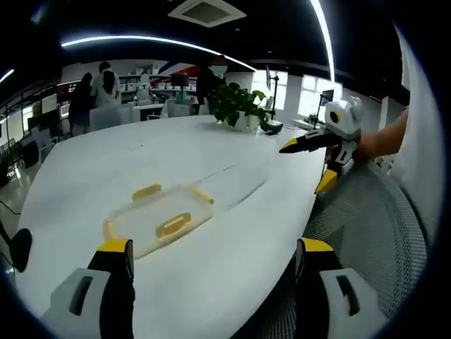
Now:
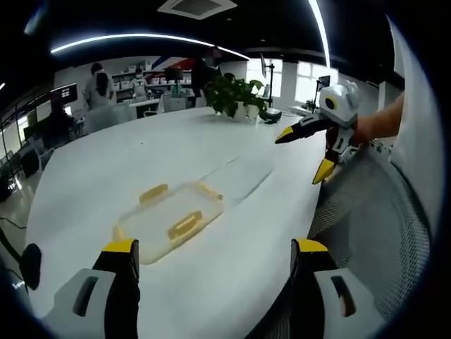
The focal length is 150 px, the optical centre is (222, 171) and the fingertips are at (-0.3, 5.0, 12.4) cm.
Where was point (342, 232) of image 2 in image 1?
[334, 245]
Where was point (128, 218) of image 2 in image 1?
[119, 215]
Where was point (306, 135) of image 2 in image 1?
[311, 149]
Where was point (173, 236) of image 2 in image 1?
[160, 234]
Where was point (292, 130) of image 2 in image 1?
[296, 141]
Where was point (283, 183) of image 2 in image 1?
[279, 192]
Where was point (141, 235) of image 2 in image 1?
[131, 231]
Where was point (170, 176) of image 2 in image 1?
[166, 177]
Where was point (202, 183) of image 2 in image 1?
[195, 187]
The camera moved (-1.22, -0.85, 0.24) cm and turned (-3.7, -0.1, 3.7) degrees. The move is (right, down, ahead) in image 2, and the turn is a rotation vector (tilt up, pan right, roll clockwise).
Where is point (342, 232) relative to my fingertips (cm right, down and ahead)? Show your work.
Same point in image 1: (334, 245)
Lens distortion: too large to triangulate
Estimated depth ~ 19.2 cm
Right of the camera ~ 22.2 cm
Down from the camera ~ 11.3 cm
Offset = (right, down, depth) - fingertips = (22.2, 11.3, 19.2) - (-0.3, 5.0, 12.4) = (22.5, 6.3, 6.8) cm
Between the fingers? no
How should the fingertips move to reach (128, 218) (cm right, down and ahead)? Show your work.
Same point in image 1: (119, 215)
Lens distortion: too large to triangulate
Estimated depth ~ 22.0 cm
Right of the camera ~ -16.8 cm
Down from the camera ~ 8.4 cm
Offset = (right, down, depth) - fingertips = (-16.8, 8.4, 22.0) - (-0.3, 5.0, 12.4) = (-16.5, 3.4, 9.6) cm
Between the fingers? no
